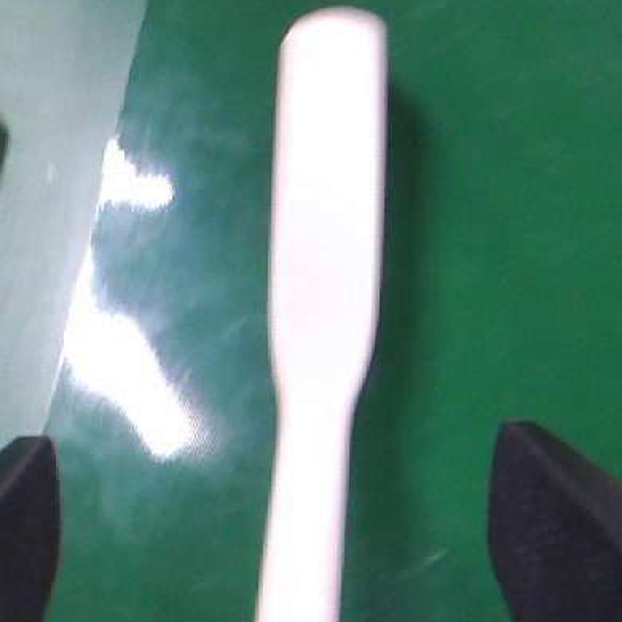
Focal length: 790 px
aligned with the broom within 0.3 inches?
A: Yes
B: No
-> B: No
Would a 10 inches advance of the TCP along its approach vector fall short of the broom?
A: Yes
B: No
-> B: No
